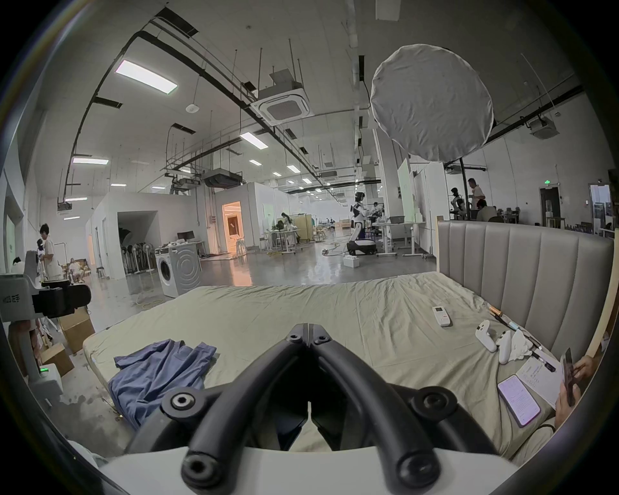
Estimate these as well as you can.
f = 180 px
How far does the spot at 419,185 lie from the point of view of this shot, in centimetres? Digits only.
331
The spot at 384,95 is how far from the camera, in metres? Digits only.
0.85
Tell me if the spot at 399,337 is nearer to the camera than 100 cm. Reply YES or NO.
YES.
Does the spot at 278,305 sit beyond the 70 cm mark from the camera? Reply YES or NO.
YES.
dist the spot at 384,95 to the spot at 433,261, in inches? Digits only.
110
